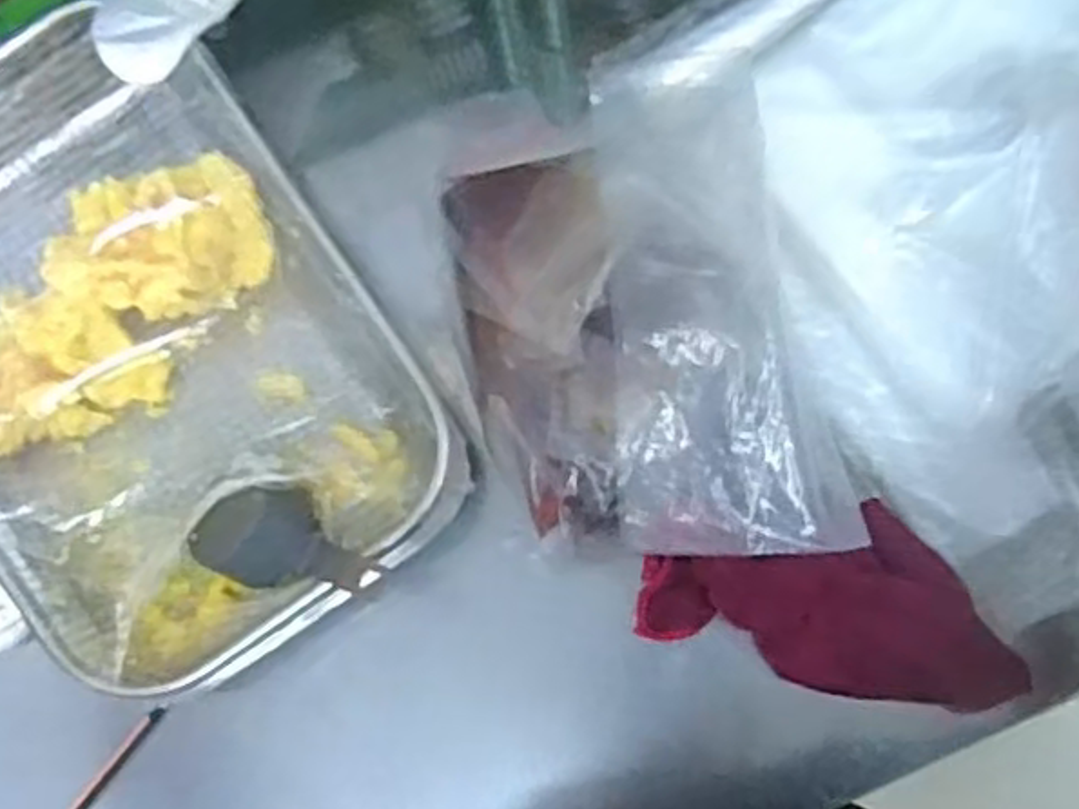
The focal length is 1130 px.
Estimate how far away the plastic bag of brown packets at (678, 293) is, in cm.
51.5
